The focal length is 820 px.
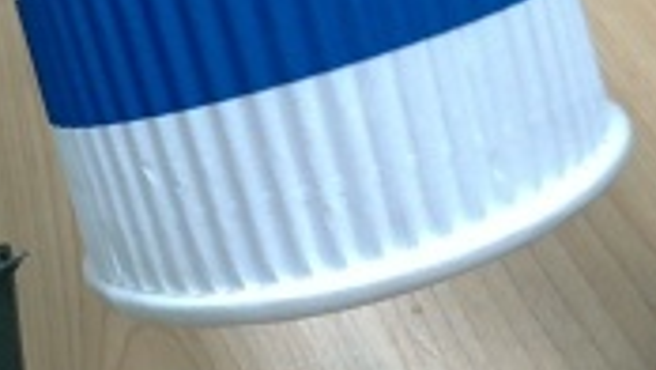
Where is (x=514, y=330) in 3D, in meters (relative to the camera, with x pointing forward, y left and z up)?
(0.202, -0.046, -0.036)

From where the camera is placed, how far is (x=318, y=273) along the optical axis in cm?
8.7

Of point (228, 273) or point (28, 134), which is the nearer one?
point (228, 273)

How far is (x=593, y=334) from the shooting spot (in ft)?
0.660

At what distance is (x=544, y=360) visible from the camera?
0.196m

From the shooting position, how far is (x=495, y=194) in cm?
8.8

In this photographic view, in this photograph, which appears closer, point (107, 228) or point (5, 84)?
point (107, 228)

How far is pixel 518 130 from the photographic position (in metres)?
0.089

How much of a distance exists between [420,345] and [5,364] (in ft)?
0.437

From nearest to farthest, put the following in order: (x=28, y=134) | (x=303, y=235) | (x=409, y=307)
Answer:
(x=303, y=235)
(x=409, y=307)
(x=28, y=134)

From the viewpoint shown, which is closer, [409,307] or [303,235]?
[303,235]

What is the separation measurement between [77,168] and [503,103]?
4.9 cm

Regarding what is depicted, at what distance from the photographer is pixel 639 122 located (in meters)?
0.252

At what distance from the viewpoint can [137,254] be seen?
0.309ft

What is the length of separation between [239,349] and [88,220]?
4.13 inches

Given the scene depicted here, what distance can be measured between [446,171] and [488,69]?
0.012m

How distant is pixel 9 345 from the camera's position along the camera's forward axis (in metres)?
0.079

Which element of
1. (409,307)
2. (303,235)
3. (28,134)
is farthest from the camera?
(28,134)

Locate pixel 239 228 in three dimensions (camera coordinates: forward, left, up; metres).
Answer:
(0.087, 0.010, -0.005)

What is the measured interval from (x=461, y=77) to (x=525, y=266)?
13.9cm

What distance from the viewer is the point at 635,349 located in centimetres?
19.8

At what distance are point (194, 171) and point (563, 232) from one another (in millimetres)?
158

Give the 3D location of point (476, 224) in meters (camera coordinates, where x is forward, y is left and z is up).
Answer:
(0.087, -0.016, -0.004)
